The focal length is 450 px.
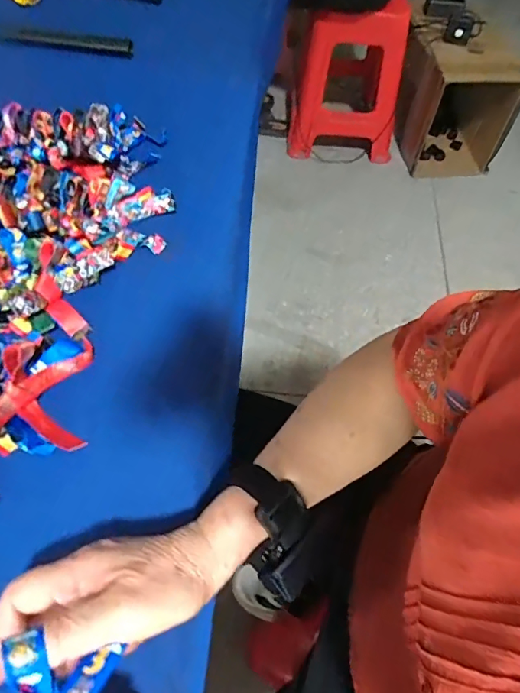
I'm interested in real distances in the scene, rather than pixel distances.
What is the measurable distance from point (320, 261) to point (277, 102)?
0.865m

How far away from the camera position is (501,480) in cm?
23.9

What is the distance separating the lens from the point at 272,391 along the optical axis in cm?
128.1

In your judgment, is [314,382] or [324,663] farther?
[314,382]

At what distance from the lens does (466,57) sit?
1.378 meters

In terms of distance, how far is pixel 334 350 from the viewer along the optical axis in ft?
4.164

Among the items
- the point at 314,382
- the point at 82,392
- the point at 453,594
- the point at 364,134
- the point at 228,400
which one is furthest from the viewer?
the point at 364,134

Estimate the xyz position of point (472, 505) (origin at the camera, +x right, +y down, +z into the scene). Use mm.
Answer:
(120, 88, 251)

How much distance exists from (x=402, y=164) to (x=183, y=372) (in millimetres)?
1538

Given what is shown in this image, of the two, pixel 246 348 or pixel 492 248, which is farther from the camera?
pixel 492 248

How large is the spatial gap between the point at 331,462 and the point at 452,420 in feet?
0.311

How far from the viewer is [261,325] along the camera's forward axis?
4.291ft

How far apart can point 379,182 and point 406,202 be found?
0.134 meters

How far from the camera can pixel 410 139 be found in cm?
163.4

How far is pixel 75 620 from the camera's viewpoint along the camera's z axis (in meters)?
0.271

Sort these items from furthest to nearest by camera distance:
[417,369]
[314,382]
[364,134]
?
1. [364,134]
2. [314,382]
3. [417,369]

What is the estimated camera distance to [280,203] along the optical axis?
1599 mm

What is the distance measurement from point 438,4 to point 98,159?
1474 millimetres

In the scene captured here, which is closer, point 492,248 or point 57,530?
point 57,530

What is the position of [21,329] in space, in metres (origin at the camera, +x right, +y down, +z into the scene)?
(-0.235, -0.019, 0.462)

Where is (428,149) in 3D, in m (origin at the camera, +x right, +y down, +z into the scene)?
(0.661, -0.776, 1.664)

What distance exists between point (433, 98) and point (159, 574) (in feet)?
5.660

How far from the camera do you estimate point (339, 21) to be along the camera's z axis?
1448 mm
